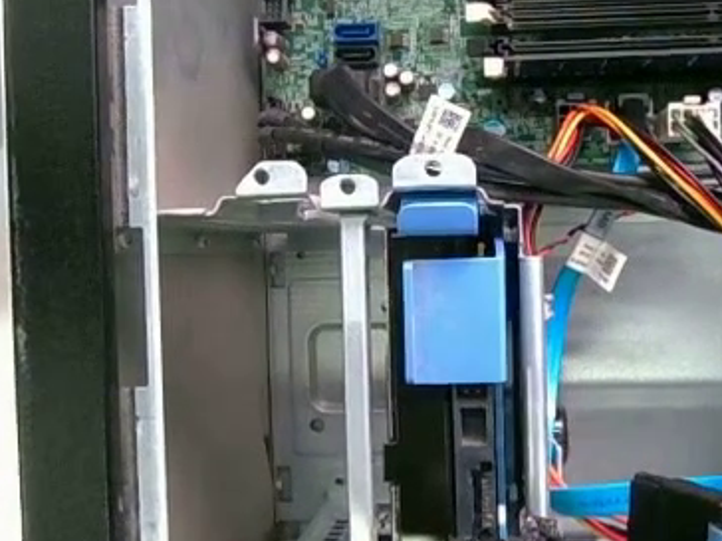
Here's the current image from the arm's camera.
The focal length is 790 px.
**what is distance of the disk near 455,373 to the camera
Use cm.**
16.2 centimeters

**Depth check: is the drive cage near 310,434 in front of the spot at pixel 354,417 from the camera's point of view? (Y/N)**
N

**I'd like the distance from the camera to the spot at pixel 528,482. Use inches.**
6.7 inches

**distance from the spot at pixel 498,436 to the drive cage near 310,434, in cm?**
16.7 centimeters

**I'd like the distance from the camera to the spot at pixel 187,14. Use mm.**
238 millimeters

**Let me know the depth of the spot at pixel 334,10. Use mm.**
304 millimeters

